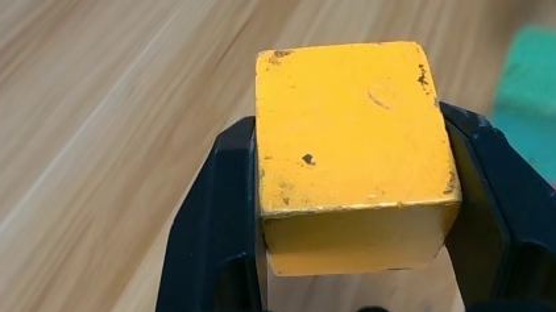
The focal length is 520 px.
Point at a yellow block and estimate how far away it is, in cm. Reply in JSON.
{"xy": [360, 191], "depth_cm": 10.3}
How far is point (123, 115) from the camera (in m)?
0.302
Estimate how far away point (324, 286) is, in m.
0.213
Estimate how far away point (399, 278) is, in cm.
21.3
